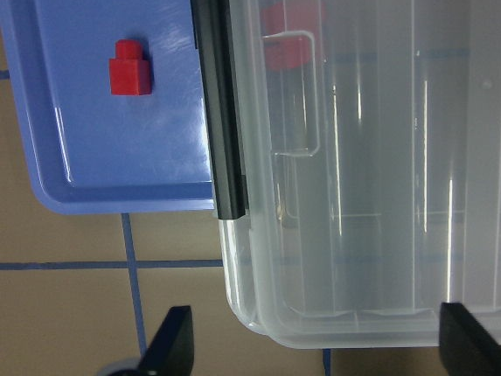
**Along the approach axis, how far is the red block seen at (128,70) ahead of the jaws? Give it in cm. Round it. Number only.**
28

**Gripper-to-red block seen at (128,70) alignment offset, please. Give it in cm. Round it.**
left: 17 and up: 13

